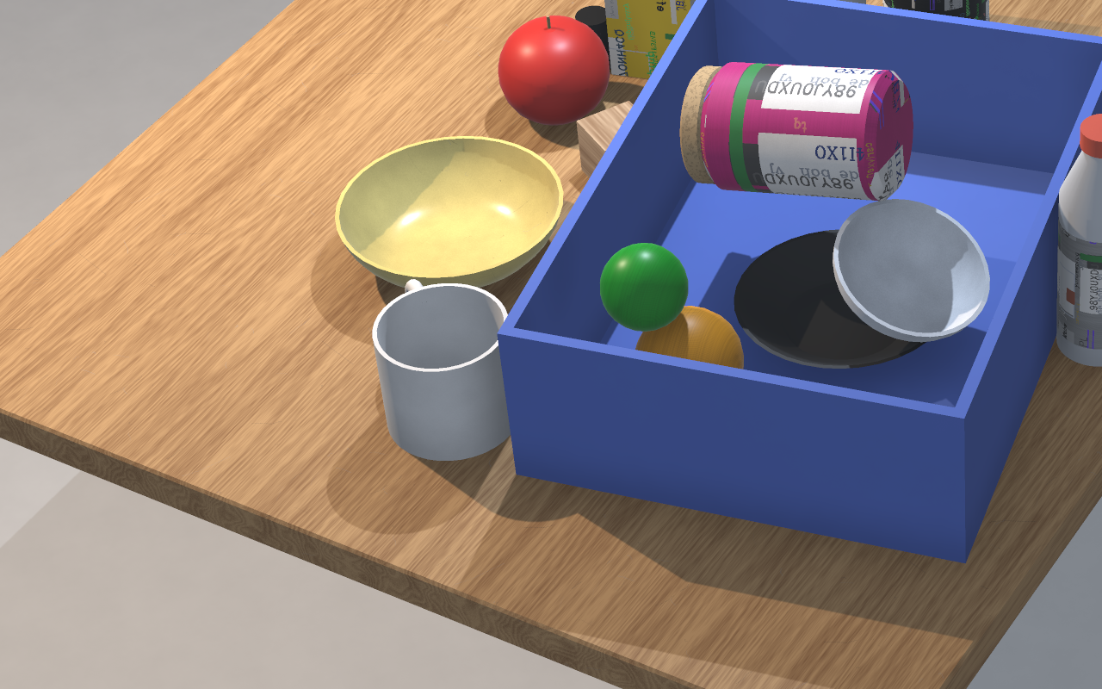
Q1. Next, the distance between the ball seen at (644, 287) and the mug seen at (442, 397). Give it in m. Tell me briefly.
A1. 0.15 m or so.

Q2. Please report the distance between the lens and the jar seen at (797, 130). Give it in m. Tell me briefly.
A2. Roughly 2.03 m from the viewpoint.

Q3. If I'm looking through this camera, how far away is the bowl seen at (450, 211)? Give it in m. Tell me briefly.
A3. I'd estimate 2.23 m.

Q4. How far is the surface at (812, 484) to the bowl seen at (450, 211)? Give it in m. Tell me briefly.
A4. Roughly 0.43 m.

